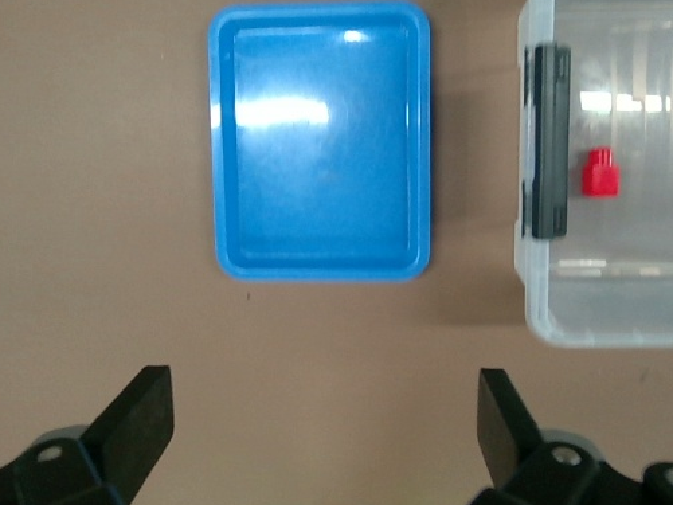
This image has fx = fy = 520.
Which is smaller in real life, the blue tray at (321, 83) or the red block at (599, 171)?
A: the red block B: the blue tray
A: the red block
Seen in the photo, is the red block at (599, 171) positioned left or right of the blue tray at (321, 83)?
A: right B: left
A: right
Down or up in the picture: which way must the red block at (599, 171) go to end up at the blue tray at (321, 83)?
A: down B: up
B: up
